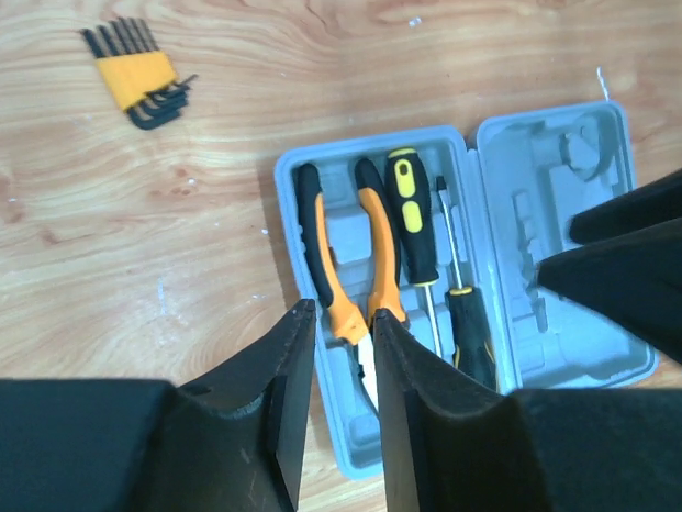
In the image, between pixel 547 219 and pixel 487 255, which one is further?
pixel 547 219

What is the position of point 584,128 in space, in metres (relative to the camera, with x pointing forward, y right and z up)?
(0.303, 0.174, 0.091)

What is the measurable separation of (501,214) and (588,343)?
0.12 metres

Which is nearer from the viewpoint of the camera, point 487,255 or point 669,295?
point 669,295

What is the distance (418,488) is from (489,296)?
0.23 m

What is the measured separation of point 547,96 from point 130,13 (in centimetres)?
27.7

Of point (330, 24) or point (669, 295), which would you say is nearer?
point (669, 295)

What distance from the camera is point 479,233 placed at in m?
0.27

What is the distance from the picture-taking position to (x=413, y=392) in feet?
0.25

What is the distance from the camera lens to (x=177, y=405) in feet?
0.13

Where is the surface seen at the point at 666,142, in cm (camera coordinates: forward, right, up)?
(33.7, 26.0, 9.1)

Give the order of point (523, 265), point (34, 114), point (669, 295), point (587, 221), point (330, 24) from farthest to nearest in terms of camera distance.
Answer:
1. point (523, 265)
2. point (330, 24)
3. point (34, 114)
4. point (587, 221)
5. point (669, 295)

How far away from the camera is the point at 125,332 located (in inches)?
9.62

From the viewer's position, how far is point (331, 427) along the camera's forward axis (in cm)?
25.7

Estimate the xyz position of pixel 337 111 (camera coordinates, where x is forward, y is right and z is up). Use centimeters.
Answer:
(27.1, -0.2, 9.1)

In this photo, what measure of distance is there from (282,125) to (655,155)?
0.29m

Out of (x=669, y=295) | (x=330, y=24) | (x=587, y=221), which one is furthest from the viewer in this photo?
(x=330, y=24)

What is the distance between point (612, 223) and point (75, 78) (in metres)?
0.28

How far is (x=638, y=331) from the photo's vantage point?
5.99 inches

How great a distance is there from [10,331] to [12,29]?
160 mm

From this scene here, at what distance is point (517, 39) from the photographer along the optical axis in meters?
0.30

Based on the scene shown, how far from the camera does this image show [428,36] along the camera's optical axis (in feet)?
0.93

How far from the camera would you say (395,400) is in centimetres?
8.0
